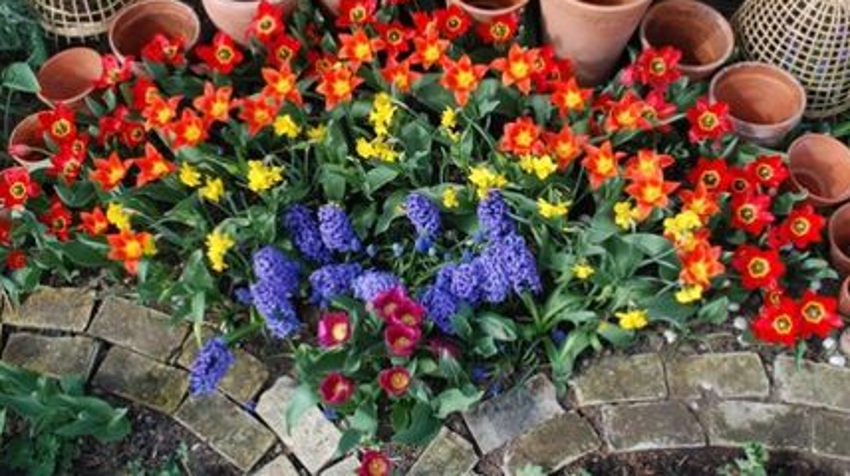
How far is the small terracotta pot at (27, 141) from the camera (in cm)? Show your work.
Endpoints: (28, 115), (28, 168)
Real size: about 17.0 cm
Size in pixels = 168 - 115 = 53 px
Focal length: about 960 px
Depth = focal length * real size / size in pixels = 960 * 17.0 / 53 = 307.9 cm
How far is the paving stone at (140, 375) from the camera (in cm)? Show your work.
Endpoints: (100, 364), (184, 396)
Real size: about 26.1 cm
Size in pixels = sqrt((184 - 100)^2 + (396 - 364)^2) = 90 px
Depth = focal length * real size / size in pixels = 960 * 26.1 / 90 = 278.4 cm
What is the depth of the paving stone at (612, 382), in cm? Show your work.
Endpoints: (570, 384), (665, 375)
Real size: about 27.3 cm
Size in pixels = sqrt((665 - 570)^2 + (384 - 375)^2) = 95 px
Depth = focal length * real size / size in pixels = 960 * 27.3 / 95 = 275.9 cm
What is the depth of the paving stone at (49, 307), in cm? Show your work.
Endpoints: (6, 304), (92, 311)
Real size: about 26.2 cm
Size in pixels = sqrt((92 - 6)^2 + (311 - 304)^2) = 86 px
Depth = focal length * real size / size in pixels = 960 * 26.2 / 86 = 292.5 cm
